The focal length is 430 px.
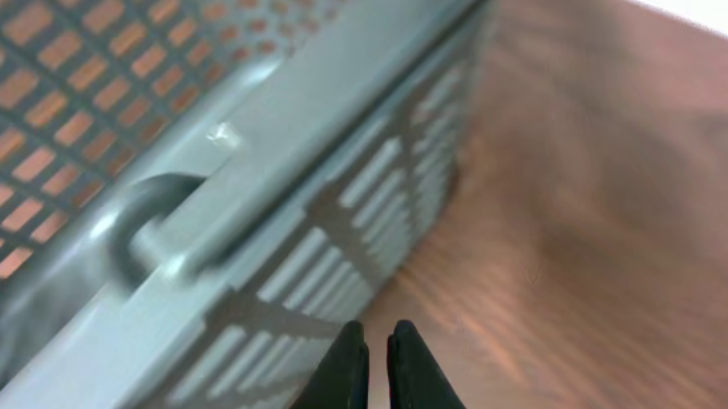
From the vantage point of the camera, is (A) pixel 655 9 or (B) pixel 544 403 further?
(A) pixel 655 9

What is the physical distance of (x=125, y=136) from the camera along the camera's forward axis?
35.0 centimetres

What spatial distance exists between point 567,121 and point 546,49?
7.8 centimetres

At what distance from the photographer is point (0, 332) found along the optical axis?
0.340m

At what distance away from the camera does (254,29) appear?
0.362 metres

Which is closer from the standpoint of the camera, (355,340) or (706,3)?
(355,340)

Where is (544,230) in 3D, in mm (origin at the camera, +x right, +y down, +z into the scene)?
(138, 20, 327)

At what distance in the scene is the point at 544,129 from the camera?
0.358 meters

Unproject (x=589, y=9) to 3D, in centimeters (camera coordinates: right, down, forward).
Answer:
(21.5, -18.5, 39.6)

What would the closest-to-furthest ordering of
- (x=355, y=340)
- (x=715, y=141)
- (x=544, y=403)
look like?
(x=355, y=340) → (x=544, y=403) → (x=715, y=141)

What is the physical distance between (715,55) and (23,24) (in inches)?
20.36

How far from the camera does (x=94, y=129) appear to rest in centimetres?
32.8

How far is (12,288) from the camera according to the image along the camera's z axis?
345 mm

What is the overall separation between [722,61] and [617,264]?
21.0 centimetres

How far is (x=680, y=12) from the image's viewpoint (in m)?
0.377

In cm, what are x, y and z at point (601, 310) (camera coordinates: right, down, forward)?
(16.7, 7.4, 29.9)

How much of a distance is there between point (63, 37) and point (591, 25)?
16.74 inches

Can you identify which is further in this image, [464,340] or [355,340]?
[464,340]

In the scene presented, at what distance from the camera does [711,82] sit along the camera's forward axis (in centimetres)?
34.7

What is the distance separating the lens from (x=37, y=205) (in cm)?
32.8

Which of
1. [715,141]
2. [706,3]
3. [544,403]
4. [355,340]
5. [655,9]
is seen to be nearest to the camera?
[355,340]

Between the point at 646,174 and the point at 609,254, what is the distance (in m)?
0.074

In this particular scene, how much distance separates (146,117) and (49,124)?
6.8cm
